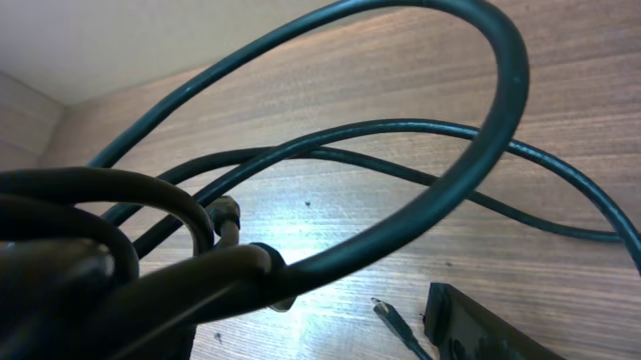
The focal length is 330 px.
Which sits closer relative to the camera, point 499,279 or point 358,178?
point 499,279

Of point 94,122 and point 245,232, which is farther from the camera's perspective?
point 94,122

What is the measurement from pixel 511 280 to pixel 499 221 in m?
0.036

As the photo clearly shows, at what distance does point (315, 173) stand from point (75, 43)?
42.6cm

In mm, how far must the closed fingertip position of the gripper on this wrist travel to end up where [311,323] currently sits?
153

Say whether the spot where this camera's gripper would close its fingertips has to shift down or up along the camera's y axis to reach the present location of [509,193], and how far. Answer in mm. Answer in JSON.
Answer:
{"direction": "up", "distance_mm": 26}

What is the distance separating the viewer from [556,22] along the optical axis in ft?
0.764

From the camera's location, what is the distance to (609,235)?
0.562ft

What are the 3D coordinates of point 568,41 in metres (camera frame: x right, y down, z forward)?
(0.174, -0.096, 0.223)

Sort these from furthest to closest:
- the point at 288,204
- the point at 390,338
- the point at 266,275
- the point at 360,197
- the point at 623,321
the point at 288,204 > the point at 360,197 > the point at 390,338 > the point at 623,321 > the point at 266,275

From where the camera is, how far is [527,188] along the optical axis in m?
0.200

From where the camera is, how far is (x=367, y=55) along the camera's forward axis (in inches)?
12.17

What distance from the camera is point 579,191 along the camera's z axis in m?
0.187

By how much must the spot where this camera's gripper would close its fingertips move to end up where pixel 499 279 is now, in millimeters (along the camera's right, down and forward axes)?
(107, 24, 94)

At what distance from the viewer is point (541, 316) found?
0.173 meters

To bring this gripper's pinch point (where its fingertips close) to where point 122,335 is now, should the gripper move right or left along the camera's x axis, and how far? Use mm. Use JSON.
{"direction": "left", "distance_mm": 32}

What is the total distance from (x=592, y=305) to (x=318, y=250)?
0.542 feet

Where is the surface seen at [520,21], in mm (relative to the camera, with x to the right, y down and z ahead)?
(156, -121, 247)

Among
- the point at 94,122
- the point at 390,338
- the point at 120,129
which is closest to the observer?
the point at 390,338

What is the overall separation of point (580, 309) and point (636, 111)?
0.121 metres

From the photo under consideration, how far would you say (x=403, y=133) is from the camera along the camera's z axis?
0.259 metres

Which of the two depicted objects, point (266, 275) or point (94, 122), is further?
point (94, 122)

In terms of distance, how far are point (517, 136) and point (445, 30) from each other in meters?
0.119

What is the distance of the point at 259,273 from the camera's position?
0.064 m

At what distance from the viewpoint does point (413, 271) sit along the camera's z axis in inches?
8.41

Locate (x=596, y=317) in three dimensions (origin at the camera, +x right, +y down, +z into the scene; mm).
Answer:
(141, 70, 163)

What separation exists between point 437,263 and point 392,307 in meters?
0.041
